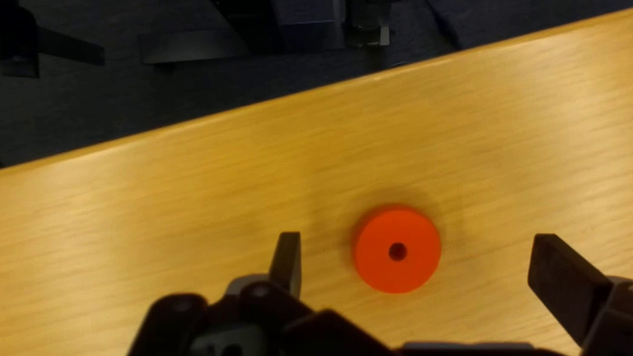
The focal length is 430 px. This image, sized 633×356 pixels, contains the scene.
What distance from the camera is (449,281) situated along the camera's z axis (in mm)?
185

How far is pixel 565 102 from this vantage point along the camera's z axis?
17.3 cm

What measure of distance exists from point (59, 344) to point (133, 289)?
0.132 ft

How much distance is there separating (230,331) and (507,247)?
0.129m

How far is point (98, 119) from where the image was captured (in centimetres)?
115.6

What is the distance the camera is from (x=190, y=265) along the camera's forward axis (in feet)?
0.594

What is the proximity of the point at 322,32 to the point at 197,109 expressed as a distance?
38.0cm

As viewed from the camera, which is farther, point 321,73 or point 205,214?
point 321,73

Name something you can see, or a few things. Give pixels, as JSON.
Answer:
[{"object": "orange-red ring", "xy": [398, 268]}]

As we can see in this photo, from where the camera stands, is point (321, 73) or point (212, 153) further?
point (321, 73)

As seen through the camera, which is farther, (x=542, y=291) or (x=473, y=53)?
(x=473, y=53)

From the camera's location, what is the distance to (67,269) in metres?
0.180

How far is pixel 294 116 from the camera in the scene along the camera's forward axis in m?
0.172

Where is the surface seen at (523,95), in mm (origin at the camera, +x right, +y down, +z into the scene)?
(84, -34, 172)

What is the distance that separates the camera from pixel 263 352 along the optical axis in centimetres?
11.5

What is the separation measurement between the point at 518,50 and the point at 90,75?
118.5 cm

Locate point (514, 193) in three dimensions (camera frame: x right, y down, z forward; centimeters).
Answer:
(8.4, 0.7, 17.9)

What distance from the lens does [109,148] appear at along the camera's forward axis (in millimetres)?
173
